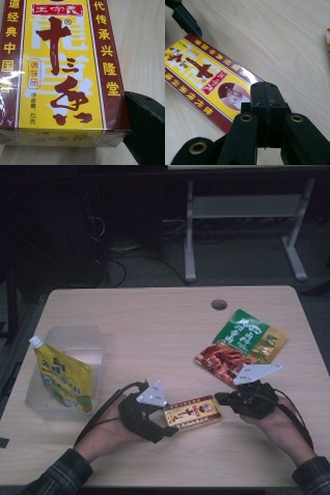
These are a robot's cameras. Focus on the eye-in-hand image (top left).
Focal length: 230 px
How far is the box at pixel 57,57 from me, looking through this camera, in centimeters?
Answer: 9.2 centimeters
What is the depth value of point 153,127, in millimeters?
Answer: 78 millimeters
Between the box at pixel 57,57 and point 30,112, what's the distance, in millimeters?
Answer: 27 millimeters
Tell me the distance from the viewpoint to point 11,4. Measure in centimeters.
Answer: 10.5 centimeters
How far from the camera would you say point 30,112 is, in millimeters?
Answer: 78 millimeters
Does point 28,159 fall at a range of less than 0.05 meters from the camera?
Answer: no
